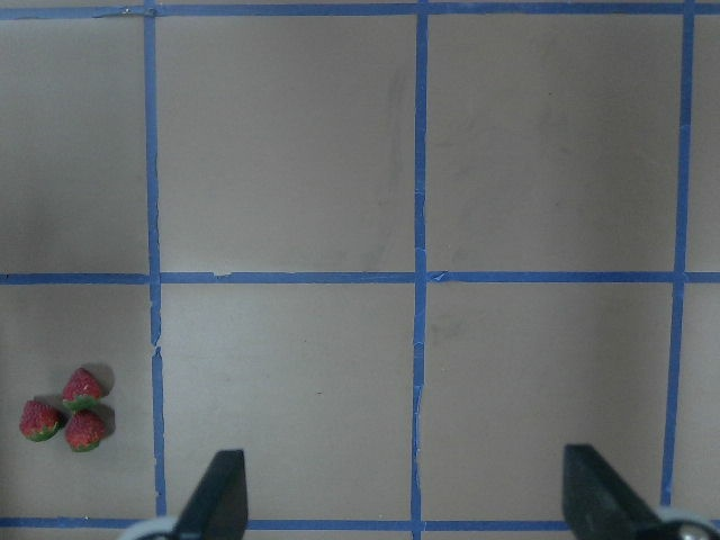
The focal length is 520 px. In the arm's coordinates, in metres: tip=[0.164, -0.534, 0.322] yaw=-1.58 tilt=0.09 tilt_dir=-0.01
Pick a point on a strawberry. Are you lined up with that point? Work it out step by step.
Strawberry: at (41, 419)
Spot straight below the gripper: (378, 329)
Gap right in the image ≈ -0.308 m
Gap up in the image ≈ -0.075 m
Image right, in the arm's axes = (cos(yaw), sin(yaw)) = (cos(-1.58), sin(-1.58)) = (-0.009, -1.000)
Image up, in the arm's axes = (-sin(yaw), cos(yaw)) = (1.000, -0.009)
Move = gap right × image right + gap up × image up = -0.308 × (-0.009, -1.000) + (-0.075) × (1.000, -0.009) = (-0.072, 0.309) m
New position = tip + move = (0.164, -0.534) + (-0.072, 0.309) = (0.092, -0.225) m
Distance to move = √((-0.072)² + 0.309²) = 0.317 m
Lined up (within 0.02 m)? 0.317 ≥ 0.02, so no
